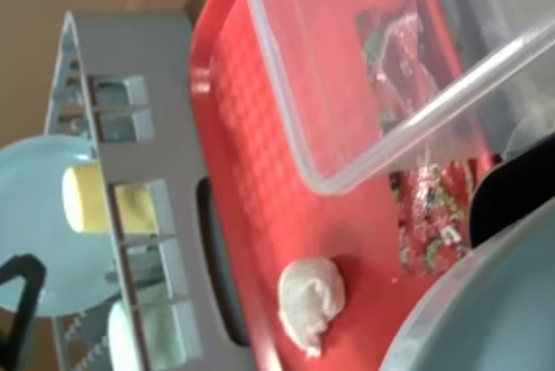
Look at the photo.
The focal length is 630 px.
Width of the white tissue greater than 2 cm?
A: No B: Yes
B
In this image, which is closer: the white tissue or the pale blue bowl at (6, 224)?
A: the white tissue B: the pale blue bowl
A
